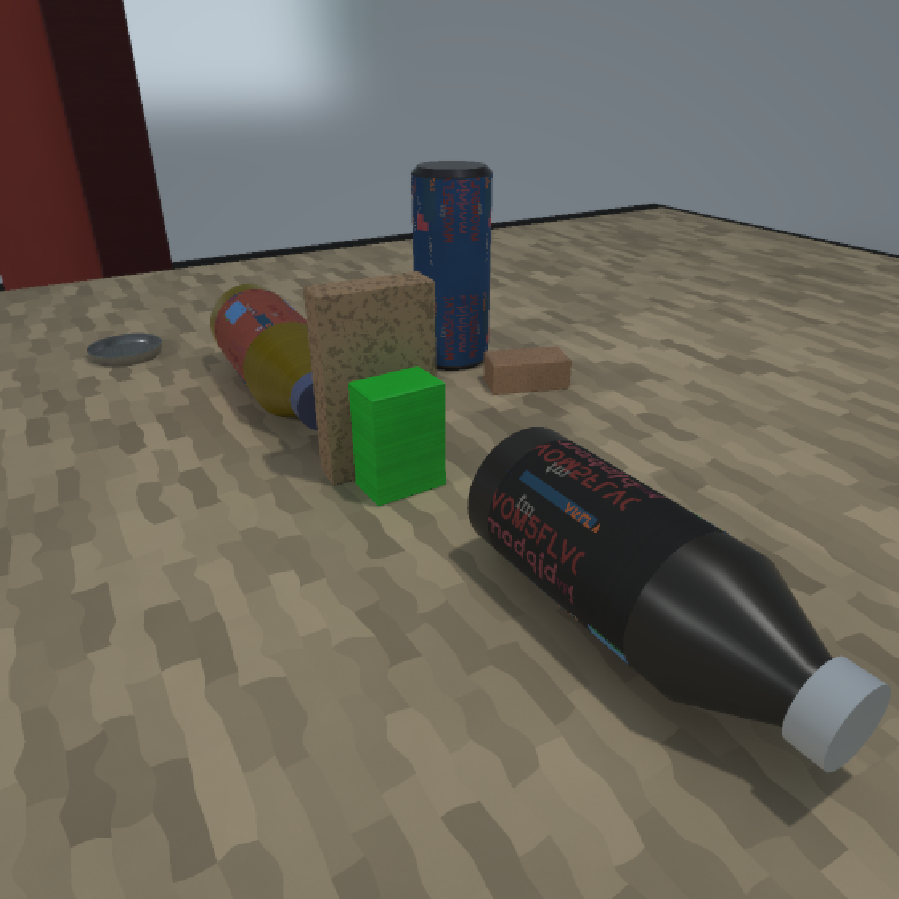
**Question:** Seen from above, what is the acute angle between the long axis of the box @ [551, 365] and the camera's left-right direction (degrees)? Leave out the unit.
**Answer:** 11

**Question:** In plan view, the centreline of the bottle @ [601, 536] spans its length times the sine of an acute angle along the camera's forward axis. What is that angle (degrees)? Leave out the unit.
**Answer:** 58

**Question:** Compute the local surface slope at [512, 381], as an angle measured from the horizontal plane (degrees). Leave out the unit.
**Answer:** 90

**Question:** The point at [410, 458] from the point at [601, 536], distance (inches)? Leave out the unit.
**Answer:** 5

